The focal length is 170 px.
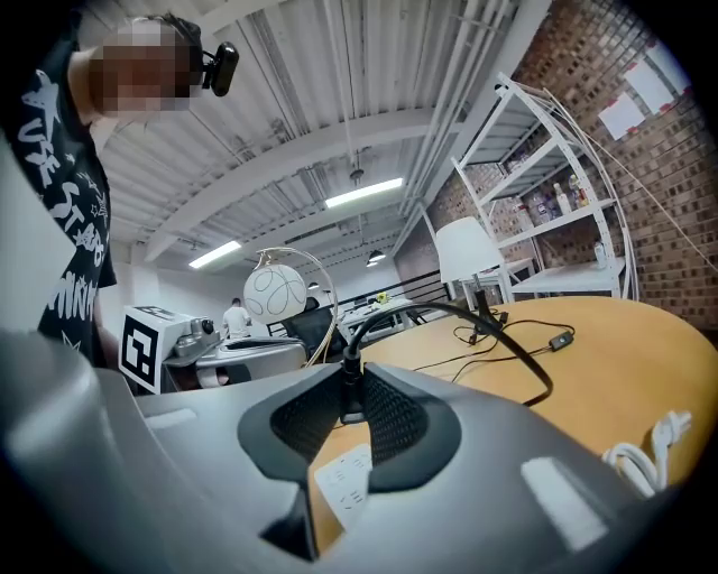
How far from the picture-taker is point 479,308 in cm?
46.0

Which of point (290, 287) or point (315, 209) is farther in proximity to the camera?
point (315, 209)

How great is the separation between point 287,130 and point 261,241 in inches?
95.80

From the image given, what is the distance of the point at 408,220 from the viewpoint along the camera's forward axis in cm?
402.8

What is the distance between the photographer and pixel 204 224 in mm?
2177

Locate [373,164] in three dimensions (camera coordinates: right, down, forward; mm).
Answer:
(232, -1807, 2299)

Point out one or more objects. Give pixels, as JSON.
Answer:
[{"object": "strip", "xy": [346, 477]}, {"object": "black plug", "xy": [352, 397]}]

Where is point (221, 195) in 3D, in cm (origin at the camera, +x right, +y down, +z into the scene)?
(-156.2, -98.3, 150.2)

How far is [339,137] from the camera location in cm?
143.2

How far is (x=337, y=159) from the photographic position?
2.03 m

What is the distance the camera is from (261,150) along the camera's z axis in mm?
1500

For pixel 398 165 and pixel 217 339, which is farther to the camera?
pixel 398 165

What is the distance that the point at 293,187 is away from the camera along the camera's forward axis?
7.562 feet

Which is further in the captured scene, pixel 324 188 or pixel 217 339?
pixel 324 188

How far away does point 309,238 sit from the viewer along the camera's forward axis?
3.64 meters

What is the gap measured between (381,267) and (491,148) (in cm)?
400.1

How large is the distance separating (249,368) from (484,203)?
5.653 feet

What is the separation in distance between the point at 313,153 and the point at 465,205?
2.12 meters
